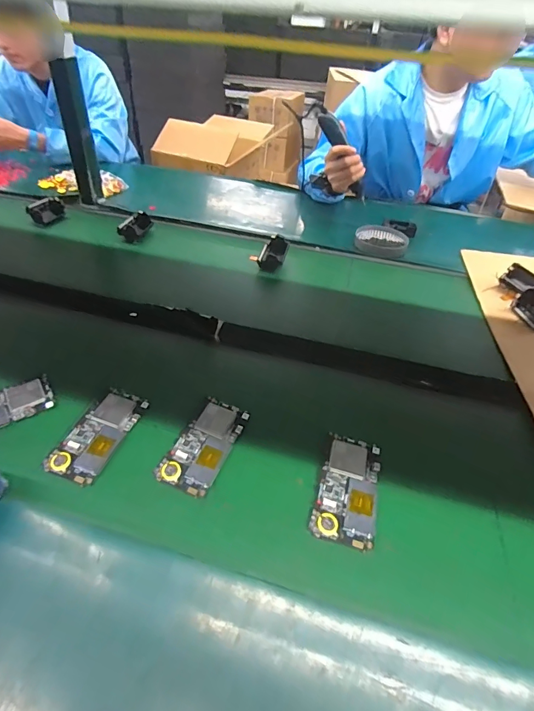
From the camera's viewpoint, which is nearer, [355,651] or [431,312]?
[355,651]

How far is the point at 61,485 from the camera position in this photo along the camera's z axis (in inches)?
17.42

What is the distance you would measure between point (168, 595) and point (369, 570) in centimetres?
18.5

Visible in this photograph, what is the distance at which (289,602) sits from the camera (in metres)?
0.373

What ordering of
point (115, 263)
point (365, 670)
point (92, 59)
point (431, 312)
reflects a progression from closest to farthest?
point (365, 670) → point (431, 312) → point (115, 263) → point (92, 59)

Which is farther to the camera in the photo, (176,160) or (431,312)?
(176,160)

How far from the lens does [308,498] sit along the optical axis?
45.2 centimetres

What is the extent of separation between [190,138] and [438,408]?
1246 mm

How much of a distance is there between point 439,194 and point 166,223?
0.768 m

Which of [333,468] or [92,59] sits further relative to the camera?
[92,59]

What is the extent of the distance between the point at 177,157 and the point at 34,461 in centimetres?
109.9

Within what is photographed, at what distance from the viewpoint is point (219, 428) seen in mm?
502

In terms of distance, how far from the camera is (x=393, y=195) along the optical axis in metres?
1.081

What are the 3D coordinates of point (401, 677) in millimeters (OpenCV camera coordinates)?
(107, 253, 344)

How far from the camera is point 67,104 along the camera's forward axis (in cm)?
75.3

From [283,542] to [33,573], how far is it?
231 mm

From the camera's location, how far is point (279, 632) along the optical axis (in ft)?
1.175

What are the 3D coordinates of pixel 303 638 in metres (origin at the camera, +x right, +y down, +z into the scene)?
(0.030, 0.232, 0.356)

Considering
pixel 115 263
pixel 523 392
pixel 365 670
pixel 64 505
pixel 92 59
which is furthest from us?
pixel 92 59

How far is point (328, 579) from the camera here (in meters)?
0.391

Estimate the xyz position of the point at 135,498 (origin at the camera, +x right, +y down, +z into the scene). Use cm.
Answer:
(-13.9, 14.8, 43.4)

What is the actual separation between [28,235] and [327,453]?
89.8cm

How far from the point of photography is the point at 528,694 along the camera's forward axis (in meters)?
0.339
